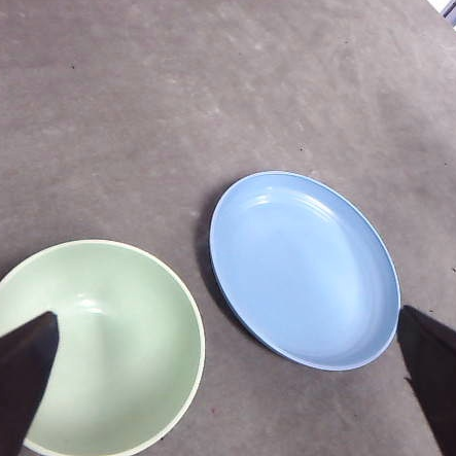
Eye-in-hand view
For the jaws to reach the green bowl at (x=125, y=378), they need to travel 75 mm left, 157 mm down and 164 mm forward.
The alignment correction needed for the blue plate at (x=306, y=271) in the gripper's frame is 71 mm right and 139 mm down.
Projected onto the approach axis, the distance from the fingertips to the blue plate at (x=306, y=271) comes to 289 mm.
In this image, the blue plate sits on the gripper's right.
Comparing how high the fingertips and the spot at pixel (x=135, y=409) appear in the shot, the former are higher.
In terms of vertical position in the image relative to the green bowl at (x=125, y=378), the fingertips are further up.
